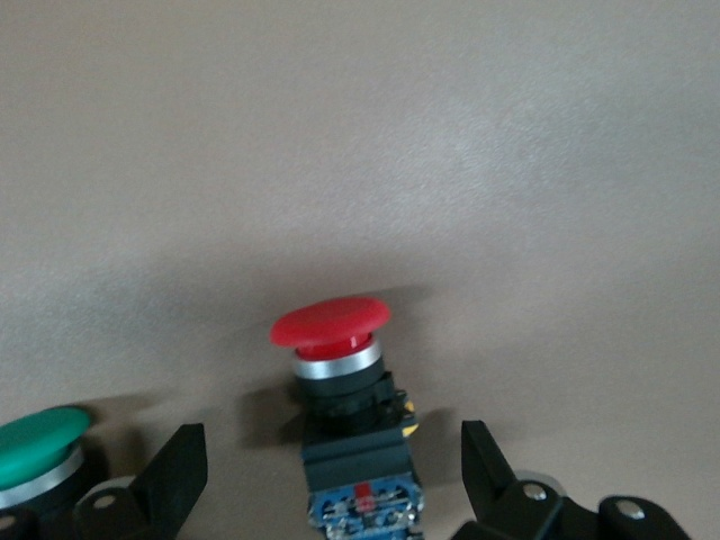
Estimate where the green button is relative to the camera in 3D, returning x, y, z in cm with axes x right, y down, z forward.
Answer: (-10.8, 5.6, 14.2)
